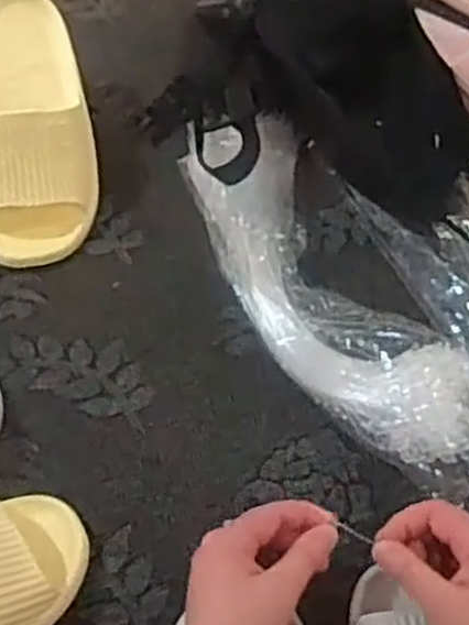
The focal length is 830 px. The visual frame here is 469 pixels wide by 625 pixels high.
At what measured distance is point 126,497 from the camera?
626 millimetres

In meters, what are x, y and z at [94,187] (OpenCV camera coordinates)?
(-0.123, -0.110, 0.776)

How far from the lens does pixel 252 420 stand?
65.3cm

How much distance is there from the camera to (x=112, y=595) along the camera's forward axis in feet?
1.872

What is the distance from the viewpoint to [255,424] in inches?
25.60

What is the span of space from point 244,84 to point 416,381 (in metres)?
0.332

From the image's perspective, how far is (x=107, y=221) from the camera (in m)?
0.798

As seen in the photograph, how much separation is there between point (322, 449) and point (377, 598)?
13.0 cm

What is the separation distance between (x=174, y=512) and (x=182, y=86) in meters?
0.432

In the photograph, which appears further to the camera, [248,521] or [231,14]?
[231,14]

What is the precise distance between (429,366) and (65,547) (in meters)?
0.293

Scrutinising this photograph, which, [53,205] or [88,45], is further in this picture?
[88,45]

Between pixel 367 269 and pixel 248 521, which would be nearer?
pixel 248 521

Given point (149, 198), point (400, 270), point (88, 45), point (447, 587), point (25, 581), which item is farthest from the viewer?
point (88, 45)

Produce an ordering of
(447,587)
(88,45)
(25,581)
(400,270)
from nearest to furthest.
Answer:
(447,587) < (25,581) < (400,270) < (88,45)

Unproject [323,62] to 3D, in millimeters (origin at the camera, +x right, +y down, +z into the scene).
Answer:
(83, -229, 781)

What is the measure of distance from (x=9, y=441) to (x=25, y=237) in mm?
189

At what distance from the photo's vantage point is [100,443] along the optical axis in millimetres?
657

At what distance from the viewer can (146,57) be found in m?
0.938

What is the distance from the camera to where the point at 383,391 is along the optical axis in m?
0.616

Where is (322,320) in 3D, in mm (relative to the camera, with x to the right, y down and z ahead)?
(72, 7, 678)

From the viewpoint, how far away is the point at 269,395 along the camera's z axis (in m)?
0.661

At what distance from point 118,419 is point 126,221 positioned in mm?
209
